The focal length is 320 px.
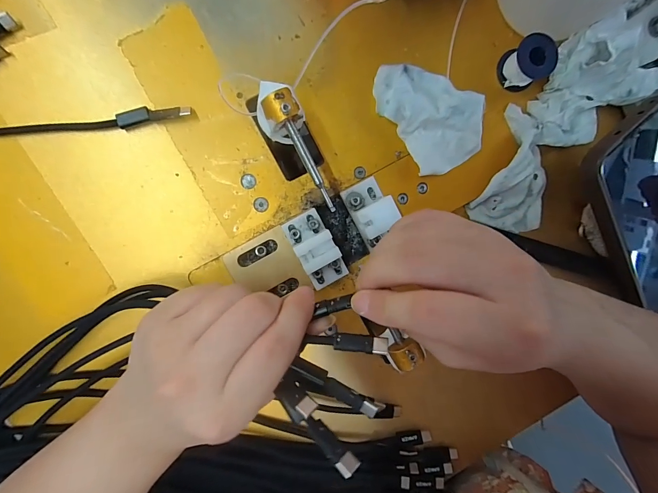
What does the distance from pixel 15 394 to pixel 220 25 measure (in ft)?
0.879

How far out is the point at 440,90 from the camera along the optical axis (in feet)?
0.688

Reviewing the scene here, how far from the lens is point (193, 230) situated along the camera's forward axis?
216mm

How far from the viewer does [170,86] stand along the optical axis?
0.207m

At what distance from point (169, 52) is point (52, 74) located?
0.072 meters

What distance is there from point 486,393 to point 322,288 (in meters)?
0.166

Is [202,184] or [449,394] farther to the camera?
[449,394]

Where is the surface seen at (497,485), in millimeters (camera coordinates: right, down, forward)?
(124, 176, 237)

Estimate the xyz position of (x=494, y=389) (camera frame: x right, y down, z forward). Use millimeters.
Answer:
(136, 117, 264)

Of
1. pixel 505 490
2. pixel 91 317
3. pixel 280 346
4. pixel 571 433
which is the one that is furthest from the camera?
pixel 571 433

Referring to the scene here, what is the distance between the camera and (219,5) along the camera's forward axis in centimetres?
20.8

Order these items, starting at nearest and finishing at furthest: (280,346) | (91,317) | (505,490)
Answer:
(280,346) → (91,317) → (505,490)

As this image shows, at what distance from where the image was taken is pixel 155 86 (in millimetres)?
206

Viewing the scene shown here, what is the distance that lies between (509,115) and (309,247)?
0.583ft

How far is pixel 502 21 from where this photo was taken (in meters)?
0.230

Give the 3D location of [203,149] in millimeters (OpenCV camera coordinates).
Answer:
(-84, -65, 213)

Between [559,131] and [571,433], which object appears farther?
[571,433]

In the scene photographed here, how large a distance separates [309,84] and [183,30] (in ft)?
0.285

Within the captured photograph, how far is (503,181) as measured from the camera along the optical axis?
0.736ft

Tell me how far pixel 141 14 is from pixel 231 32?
2.17 inches

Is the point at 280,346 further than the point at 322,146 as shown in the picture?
No

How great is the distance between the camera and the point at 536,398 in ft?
0.883

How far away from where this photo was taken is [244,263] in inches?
8.63
